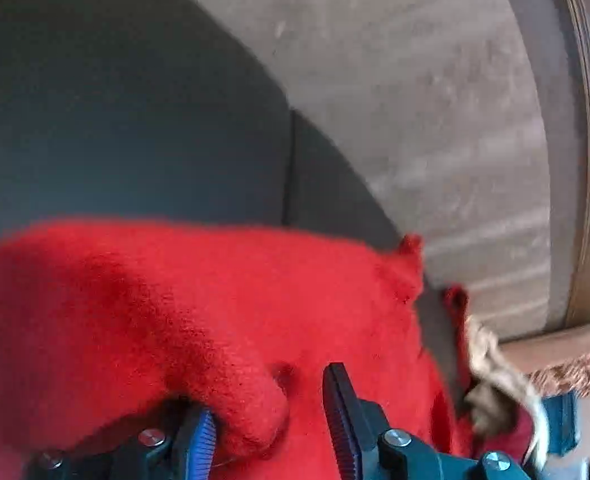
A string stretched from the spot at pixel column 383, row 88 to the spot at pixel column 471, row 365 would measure 0.596 metres.
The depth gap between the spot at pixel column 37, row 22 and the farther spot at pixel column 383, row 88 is 0.222 metres.
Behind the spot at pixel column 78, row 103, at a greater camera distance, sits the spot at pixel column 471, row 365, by 0.510 metres.
